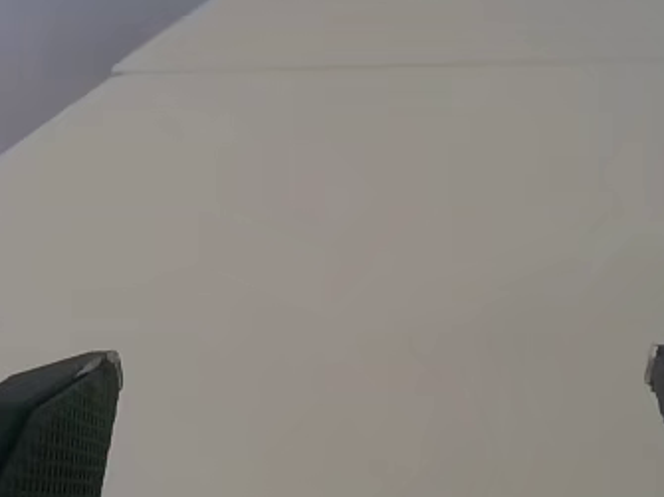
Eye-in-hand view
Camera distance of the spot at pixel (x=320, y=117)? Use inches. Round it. 14 inches
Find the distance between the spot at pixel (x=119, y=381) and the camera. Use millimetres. 106 millimetres
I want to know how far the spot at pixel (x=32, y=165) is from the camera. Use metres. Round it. 0.38 metres
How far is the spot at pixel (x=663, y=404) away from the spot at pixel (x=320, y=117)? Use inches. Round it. 11 inches
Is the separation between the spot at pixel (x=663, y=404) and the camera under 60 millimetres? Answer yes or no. No
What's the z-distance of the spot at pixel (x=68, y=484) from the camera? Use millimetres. 82 millimetres
